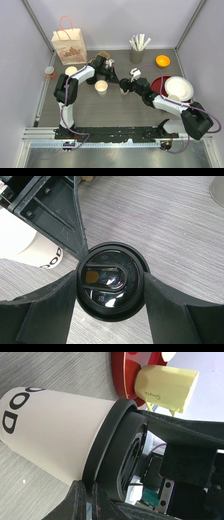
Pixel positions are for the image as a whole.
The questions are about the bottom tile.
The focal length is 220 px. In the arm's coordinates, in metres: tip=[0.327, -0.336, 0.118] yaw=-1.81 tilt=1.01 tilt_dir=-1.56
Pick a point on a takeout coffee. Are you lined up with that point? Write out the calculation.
Takeout coffee: at (53, 437)
Spot straight below the gripper: (54, 469)
Offset right in the picture ≈ 0.005 m
Offset up in the picture ≈ 0.025 m
Picture right, in the arm's axes = (cos(yaw), sin(yaw)) = (cos(-1.81), sin(-1.81)) = (-0.237, -0.972)
Picture up, in the arm's axes = (-sin(yaw), cos(yaw)) = (0.972, -0.237)
Move = offset right · picture right + offset up · picture up = 0.005 · (-0.237, -0.972) + 0.025 · (0.972, -0.237) = (0.023, -0.011) m
Goal = tip + move = (0.327, -0.336) + (0.023, -0.011) = (0.350, -0.347) m
Distance to move = √(0.023² + (-0.011)²) = 0.025 m
Lined up (within 0.02 m)? 0.025 ≥ 0.02, so no
